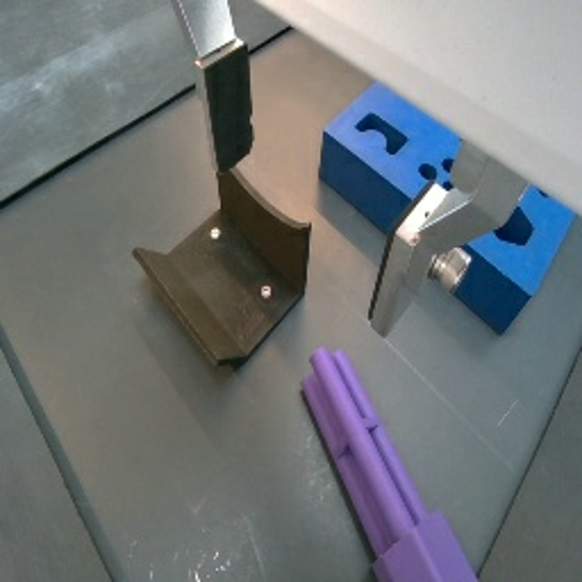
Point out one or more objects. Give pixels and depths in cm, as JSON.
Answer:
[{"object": "fixture", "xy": [230, 278], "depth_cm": 34.3}]

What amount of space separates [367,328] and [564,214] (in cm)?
20.3

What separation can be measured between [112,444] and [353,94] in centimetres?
43.3

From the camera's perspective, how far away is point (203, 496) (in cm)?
26.4

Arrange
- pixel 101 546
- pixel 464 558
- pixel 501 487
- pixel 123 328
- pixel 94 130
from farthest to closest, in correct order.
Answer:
pixel 94 130 → pixel 123 328 → pixel 501 487 → pixel 101 546 → pixel 464 558

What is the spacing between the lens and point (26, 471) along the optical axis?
9.73 inches

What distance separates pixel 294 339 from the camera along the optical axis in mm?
323

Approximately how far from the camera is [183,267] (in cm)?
34.7

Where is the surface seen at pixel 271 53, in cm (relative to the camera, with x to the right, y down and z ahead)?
(-1.9, -27.0, 53.4)

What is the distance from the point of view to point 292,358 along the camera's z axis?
1.035 ft

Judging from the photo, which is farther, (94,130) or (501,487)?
(94,130)

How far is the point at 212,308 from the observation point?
32.8 cm

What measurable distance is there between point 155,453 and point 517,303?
1.030ft

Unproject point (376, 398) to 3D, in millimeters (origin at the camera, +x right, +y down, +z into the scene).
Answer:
(78, 69, 300)

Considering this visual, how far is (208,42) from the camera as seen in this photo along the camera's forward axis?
13.6 cm

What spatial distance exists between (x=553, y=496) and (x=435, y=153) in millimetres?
247

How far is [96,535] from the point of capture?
252 millimetres

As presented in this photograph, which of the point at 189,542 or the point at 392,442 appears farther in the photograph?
the point at 392,442
